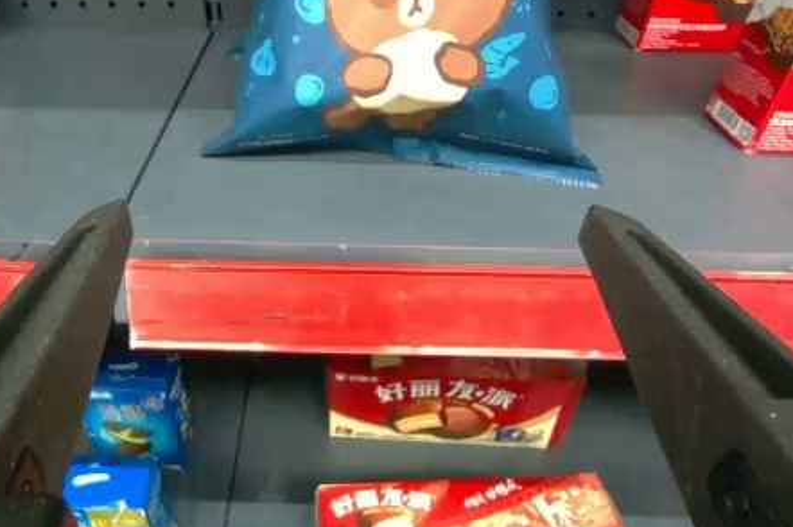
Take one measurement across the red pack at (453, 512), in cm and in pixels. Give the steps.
True size: about 24.7 cm
Edges: (318, 512), (616, 512)
Size in pixels = 616 - 318 = 298 px
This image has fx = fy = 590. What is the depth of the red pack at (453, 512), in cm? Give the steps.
Depth = focal length * true size / size in pixels = 590 * 24.7 / 298 = 48.9 cm
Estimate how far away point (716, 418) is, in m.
0.08
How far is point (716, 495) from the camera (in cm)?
8.1
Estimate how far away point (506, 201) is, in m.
0.29
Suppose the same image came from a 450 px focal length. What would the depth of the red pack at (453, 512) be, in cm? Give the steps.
Depth = focal length * true size / size in pixels = 450 * 24.7 / 298 = 37.3 cm
